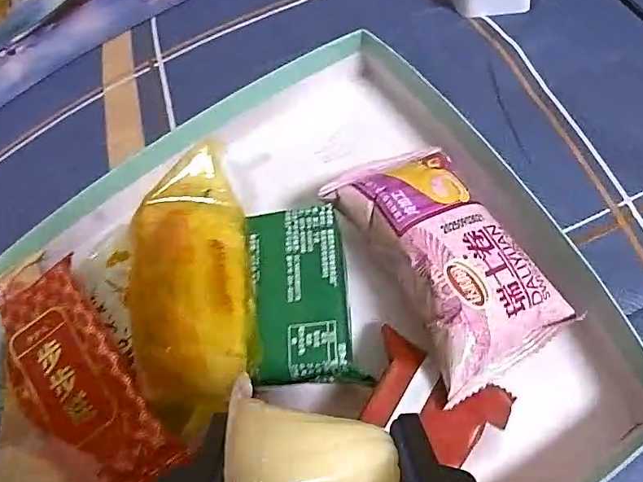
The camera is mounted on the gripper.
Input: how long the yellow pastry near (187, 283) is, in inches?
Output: approximately 4.3 in
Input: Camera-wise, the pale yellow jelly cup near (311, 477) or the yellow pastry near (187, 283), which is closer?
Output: the pale yellow jelly cup
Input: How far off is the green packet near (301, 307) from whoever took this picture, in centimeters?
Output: approximately 19.0 cm
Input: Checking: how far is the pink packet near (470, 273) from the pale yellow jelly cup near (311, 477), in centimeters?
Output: approximately 9.6 cm
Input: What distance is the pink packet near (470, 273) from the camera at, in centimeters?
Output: approximately 16.5 cm
